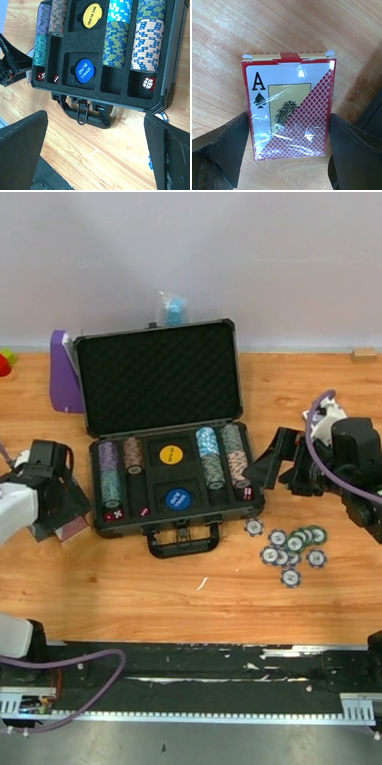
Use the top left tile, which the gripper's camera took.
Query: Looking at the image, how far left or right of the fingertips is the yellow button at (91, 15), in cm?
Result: 1.5 cm to the left
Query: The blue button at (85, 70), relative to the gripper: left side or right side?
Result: left
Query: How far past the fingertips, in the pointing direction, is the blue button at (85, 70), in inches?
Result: approximately 6.6 in
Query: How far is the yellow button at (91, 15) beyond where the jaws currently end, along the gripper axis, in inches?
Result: approximately 9.7 in
